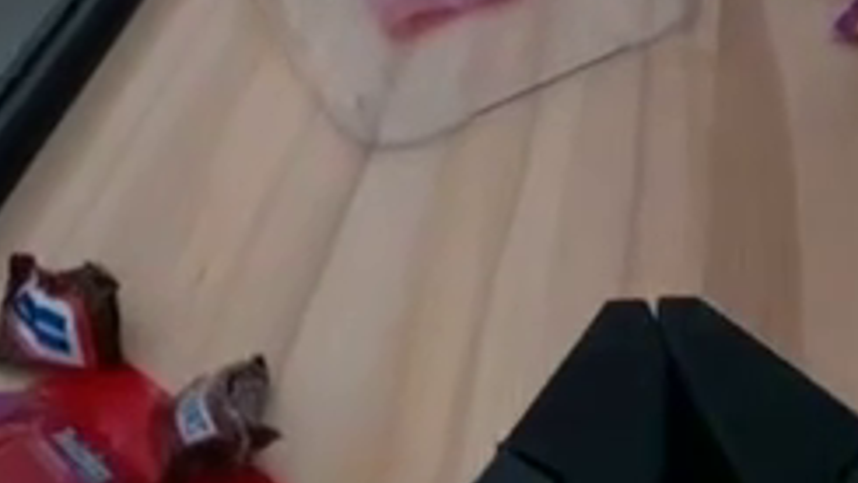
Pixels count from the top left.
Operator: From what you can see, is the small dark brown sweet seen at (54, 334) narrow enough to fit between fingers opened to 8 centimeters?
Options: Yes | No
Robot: Yes
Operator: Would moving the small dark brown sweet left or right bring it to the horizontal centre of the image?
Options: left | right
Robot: right
